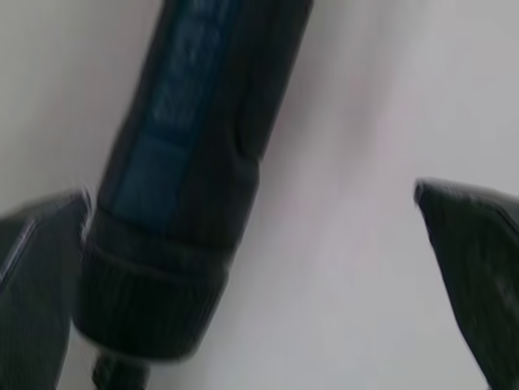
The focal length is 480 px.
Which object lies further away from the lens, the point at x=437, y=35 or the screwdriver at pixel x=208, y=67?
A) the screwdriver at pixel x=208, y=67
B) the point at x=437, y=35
B)
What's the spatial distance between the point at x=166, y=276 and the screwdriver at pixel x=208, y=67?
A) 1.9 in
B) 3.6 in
A)
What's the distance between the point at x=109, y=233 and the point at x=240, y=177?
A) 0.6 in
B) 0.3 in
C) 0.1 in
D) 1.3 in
D)
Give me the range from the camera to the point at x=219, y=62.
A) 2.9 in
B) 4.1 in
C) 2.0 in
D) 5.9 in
B)
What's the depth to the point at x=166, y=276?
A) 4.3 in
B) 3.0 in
A)
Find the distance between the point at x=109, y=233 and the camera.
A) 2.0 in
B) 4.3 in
B)
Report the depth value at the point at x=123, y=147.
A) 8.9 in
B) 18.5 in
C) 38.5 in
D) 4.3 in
D)
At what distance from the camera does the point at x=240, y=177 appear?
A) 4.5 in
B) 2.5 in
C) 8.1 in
A)
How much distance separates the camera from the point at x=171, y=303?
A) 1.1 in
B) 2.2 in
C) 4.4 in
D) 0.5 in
C)
